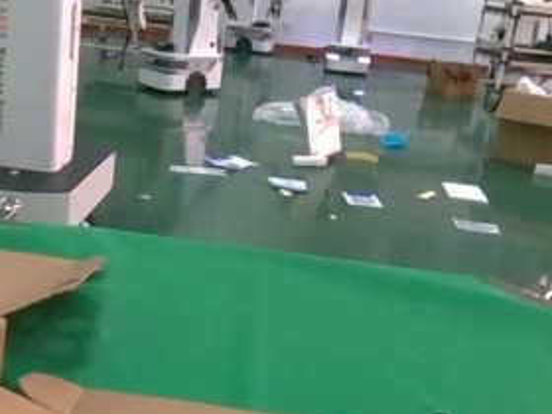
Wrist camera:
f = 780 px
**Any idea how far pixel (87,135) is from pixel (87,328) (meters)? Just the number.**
3.78

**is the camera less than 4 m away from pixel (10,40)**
Yes

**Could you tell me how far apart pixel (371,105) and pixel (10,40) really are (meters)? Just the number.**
3.80

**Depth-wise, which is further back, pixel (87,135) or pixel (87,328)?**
pixel (87,135)

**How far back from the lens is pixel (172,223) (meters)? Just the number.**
3.09

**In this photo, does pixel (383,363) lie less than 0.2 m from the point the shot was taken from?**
No

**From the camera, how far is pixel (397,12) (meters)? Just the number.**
6.65

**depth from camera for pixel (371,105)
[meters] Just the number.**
5.90

